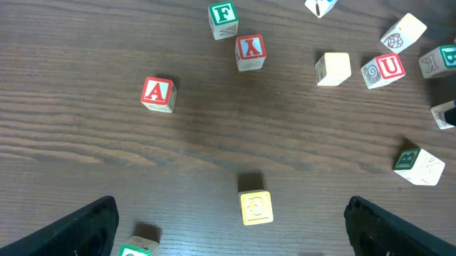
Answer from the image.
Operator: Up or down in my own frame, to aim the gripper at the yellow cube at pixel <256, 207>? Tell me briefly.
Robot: Move the gripper down.
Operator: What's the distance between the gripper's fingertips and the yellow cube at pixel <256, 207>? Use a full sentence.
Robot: The gap from the gripper tips to the yellow cube at pixel <256, 207> is around 146 mm.
